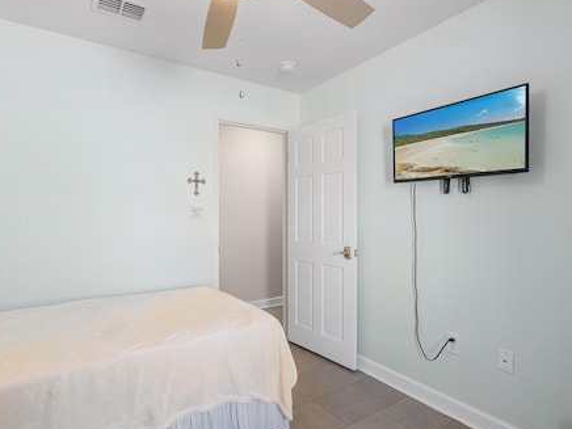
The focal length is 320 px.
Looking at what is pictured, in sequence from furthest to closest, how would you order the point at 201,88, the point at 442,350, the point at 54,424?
the point at 201,88 → the point at 442,350 → the point at 54,424

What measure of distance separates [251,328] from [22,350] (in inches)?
41.7

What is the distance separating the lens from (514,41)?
1.93m

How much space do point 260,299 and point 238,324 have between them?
2.65m

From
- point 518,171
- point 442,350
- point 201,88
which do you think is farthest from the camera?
point 201,88

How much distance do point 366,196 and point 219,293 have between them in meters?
1.41

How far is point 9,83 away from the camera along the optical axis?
78.1 inches

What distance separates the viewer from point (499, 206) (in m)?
1.98

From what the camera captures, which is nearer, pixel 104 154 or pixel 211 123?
pixel 104 154

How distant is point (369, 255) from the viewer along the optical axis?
2.71m

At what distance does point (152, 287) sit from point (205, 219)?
709 mm

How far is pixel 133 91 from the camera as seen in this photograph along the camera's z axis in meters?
2.45

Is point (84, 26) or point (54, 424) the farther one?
point (84, 26)

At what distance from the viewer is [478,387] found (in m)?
2.04

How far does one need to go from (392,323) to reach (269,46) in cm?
227

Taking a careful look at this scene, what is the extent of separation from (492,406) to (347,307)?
3.52 ft

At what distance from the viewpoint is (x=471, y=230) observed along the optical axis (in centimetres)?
210

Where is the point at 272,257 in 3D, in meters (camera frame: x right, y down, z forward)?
(-0.22, 0.60, 4.46)

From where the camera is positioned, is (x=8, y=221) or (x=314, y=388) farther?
(x=314, y=388)

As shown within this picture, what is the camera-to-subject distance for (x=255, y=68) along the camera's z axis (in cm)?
278

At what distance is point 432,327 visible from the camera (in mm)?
2279

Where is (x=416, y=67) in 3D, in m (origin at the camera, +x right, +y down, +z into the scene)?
(0.90, -1.03, 2.39)

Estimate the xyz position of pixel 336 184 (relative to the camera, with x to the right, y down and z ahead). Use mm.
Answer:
(410, -252, 2815)
